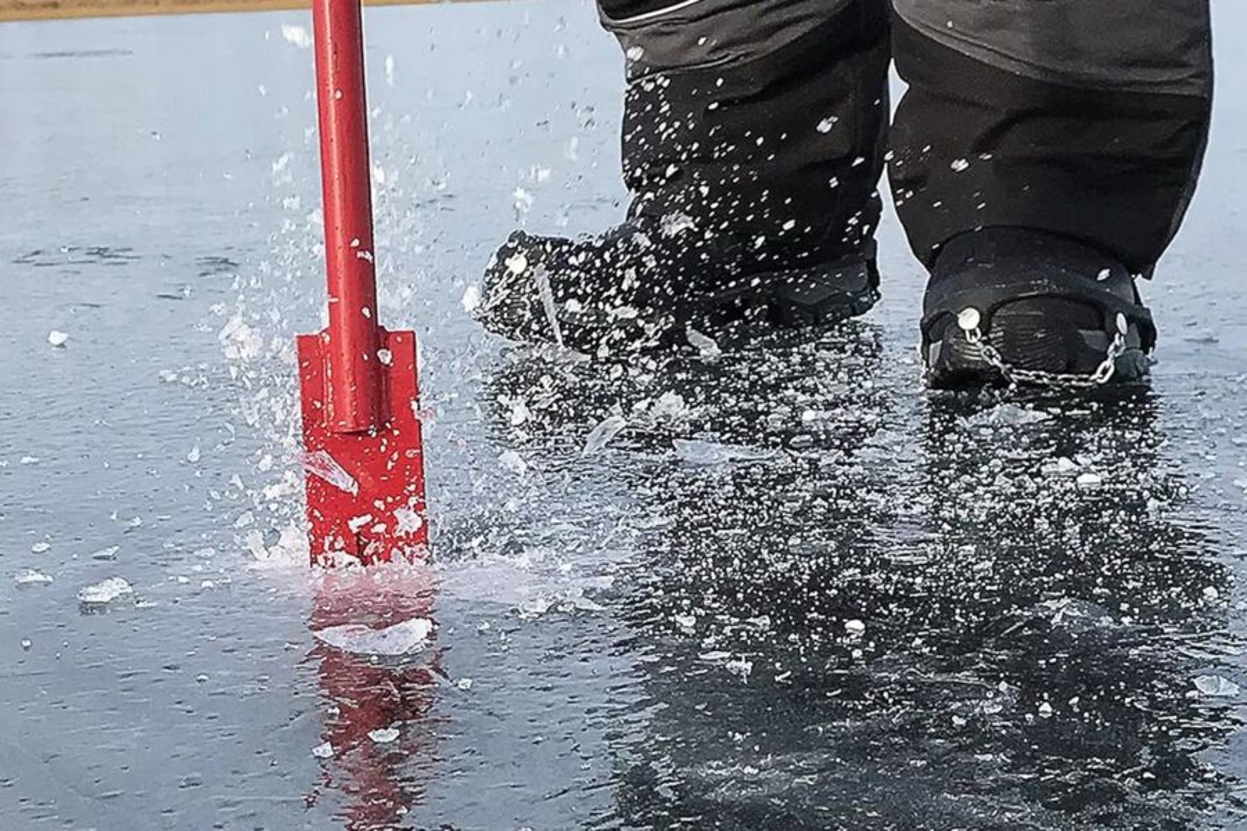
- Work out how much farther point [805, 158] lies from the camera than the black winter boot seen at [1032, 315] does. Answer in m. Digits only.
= 0.36
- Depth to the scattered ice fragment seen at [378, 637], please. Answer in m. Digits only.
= 1.51
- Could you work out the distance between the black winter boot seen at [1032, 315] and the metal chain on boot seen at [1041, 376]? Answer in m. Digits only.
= 0.04
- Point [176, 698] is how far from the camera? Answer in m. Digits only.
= 1.44
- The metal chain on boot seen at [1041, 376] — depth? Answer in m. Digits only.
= 1.94
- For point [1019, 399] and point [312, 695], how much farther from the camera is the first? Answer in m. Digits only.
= 0.50
